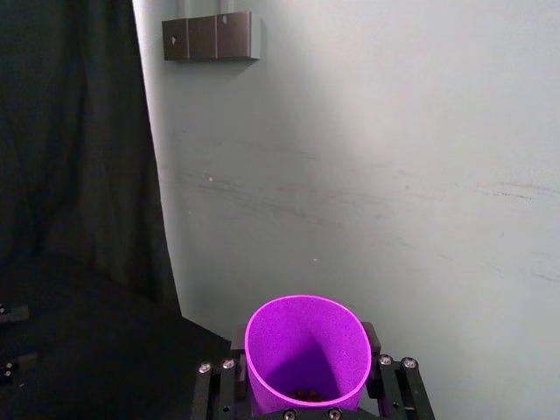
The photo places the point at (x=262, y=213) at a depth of 0.847 m.
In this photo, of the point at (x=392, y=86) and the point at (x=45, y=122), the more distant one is the point at (x=45, y=122).
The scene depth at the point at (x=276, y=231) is 0.840 m.
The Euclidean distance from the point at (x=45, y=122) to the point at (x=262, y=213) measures 0.538 m.
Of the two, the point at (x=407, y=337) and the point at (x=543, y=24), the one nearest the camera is the point at (x=543, y=24).
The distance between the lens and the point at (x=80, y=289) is 0.712 m.
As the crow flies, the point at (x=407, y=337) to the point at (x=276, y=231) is 0.372 m.
